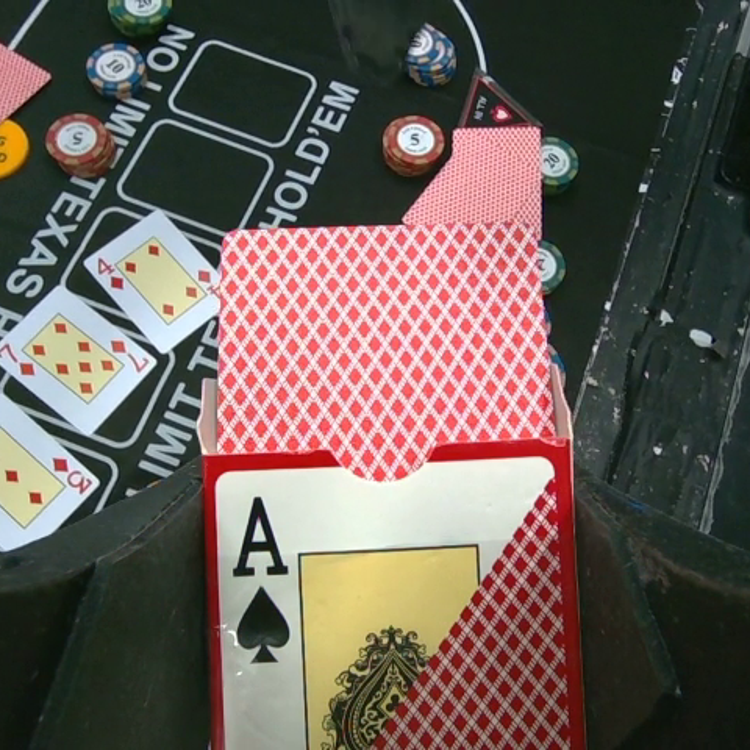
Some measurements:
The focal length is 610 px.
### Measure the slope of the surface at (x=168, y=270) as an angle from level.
0 degrees

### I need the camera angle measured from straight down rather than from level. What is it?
16 degrees

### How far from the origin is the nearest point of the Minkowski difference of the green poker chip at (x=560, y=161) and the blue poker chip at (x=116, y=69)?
0.29 meters

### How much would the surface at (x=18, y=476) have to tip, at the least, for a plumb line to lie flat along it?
90 degrees

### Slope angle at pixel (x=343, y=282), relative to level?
4 degrees

